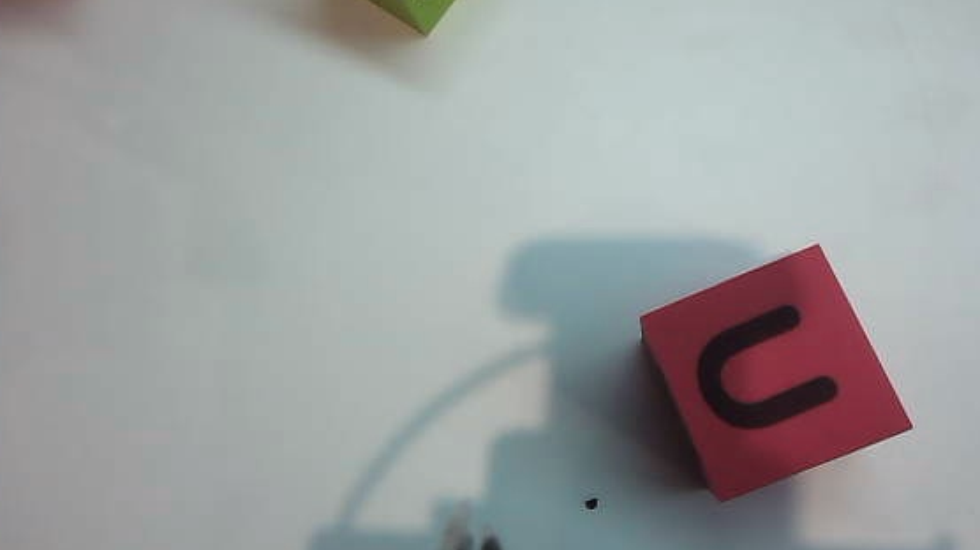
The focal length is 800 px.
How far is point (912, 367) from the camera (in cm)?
24.3
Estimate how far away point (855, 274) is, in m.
0.25
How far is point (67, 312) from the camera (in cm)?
28.2
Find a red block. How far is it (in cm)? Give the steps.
Position in the image: (778, 386)
Endpoints: (678, 411), (866, 335)
Size in the image = √((866 - 678)² + (411 - 335)²) = 203 px
Real size ≈ 5.0 cm
Distance from the camera = focal length · real size / size in the image = 800 · 5.0 / 203 = 19.7 cm
